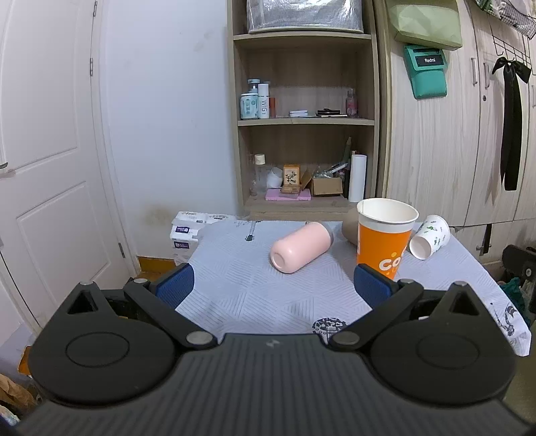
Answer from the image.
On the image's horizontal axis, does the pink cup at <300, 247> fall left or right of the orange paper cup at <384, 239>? left
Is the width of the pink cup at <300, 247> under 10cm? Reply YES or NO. YES
